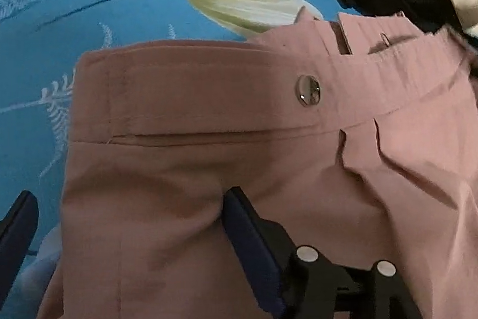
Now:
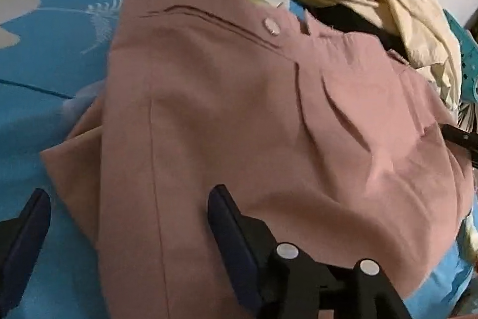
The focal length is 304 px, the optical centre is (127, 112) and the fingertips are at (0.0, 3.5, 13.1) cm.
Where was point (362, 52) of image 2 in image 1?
[414, 65]
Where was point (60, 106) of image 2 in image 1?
[22, 278]
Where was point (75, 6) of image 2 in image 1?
[26, 96]
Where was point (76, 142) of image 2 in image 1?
out of view
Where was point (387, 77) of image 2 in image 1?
[447, 78]
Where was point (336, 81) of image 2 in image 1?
[393, 127]
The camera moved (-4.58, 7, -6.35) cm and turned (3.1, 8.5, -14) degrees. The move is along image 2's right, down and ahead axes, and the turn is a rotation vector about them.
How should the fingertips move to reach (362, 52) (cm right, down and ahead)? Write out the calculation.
Same point in image 1: (414, 65)
Lens distortion: too large to triangulate
Depth by eye ≈ 20.7 cm
Right of the camera ≈ 20.9 cm
Down from the camera ≈ -5.3 cm
Offset = (right, down, depth) - fingertips = (20.9, -5.3, 20.7) - (0.0, 3.5, 13.1) = (20.9, -8.8, 7.6) cm
Between the fingers? no
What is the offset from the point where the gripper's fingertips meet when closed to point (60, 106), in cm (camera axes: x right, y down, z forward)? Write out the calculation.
Same point in image 1: (22, 278)
Lens distortion: too large to triangulate
Depth by eye ≈ 17.1 cm
Right of the camera = (x - centre x) * depth / focal length = (60 - 127) * 17.1 / 304 = -3.8 cm
Down from the camera = (y - centre y) * depth / focal length = (106 - 112) * 17.1 / 304 = -0.3 cm
Offset = (right, down, depth) - fingertips = (-3.8, -0.3, 17.1) - (0.0, 3.5, 13.1) = (-3.8, -3.8, 4.0) cm
Between the fingers? no
